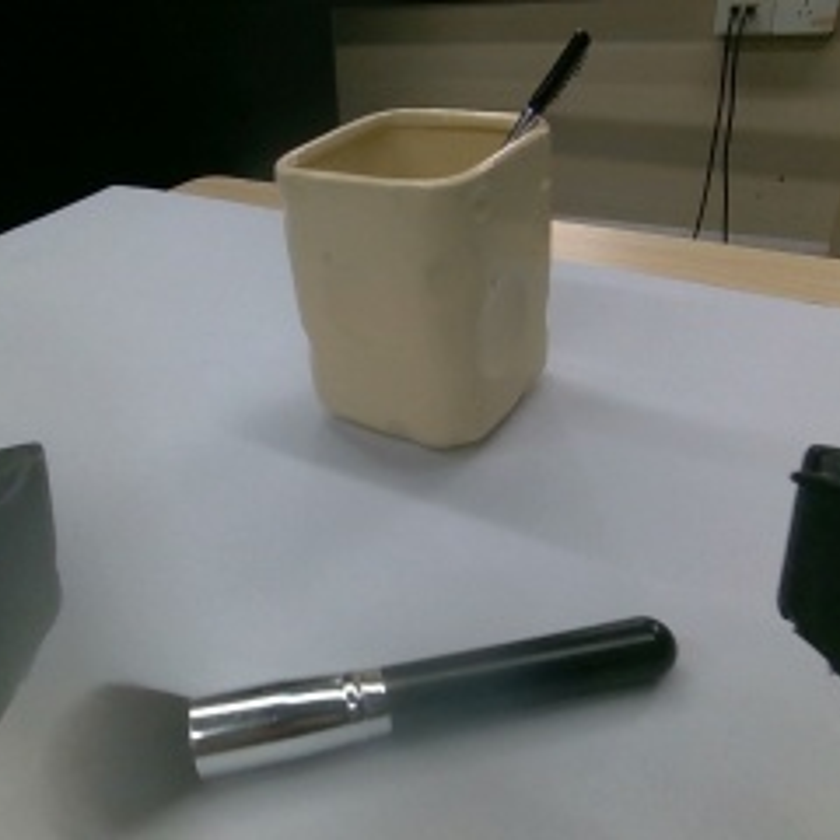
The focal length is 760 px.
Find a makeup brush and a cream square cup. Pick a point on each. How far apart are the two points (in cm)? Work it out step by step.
Makeup brush: at (390, 694), depth ≈ 19.5 cm
Cream square cup: at (425, 271), depth ≈ 24.7 cm
Offset across the image ≈ 12.0 cm
Depth offset = 24.7 - 19.5 = 5.2 cm
Straight-line distance = sqrt(offset across the image^2 + depth offset^2) = sqrt(12.0^2 + 5.2^2) = 13.1 cm
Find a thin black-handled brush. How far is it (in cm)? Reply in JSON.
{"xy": [551, 85], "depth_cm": 26.3}
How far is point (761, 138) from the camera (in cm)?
129.8
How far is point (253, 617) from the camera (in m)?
0.24
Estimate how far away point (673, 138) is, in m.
1.37
